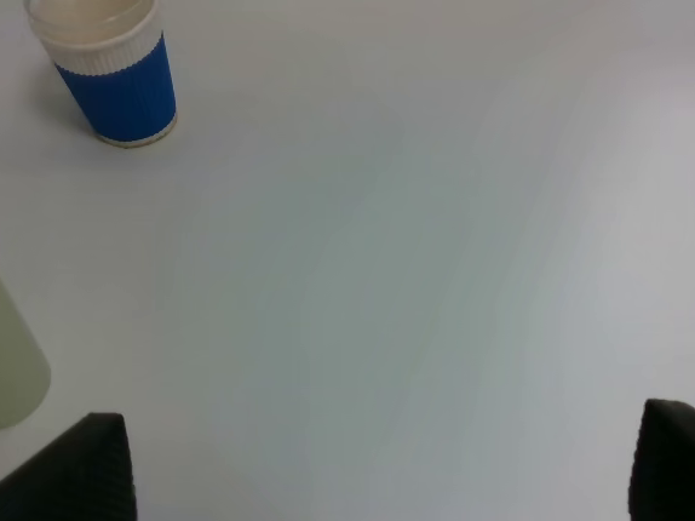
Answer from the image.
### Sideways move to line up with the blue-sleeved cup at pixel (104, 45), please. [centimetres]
Left: 14.7 cm.

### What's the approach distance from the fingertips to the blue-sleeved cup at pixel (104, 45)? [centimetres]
Approximately 33.5 cm.

